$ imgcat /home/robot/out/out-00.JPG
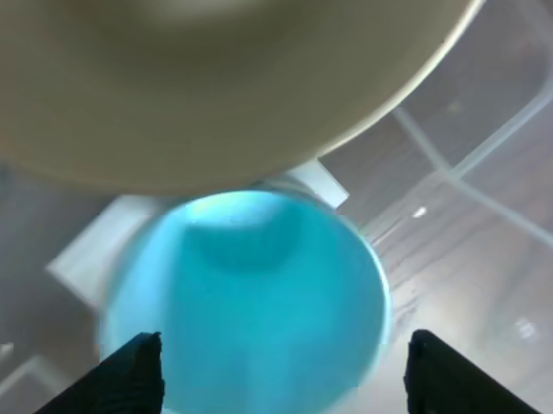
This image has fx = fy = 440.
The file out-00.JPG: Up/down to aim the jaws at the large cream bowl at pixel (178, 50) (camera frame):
Up.
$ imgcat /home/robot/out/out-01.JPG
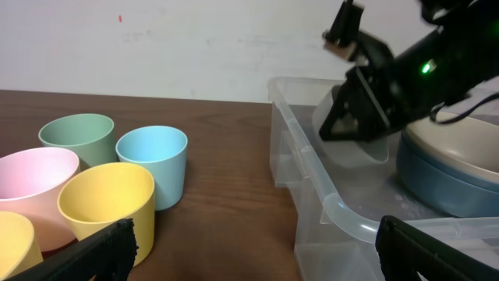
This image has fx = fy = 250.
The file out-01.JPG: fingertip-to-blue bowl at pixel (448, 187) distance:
0.315 meters.
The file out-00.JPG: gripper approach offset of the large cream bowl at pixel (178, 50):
0.098 meters.
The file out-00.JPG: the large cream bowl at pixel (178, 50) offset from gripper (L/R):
0.035 meters left.
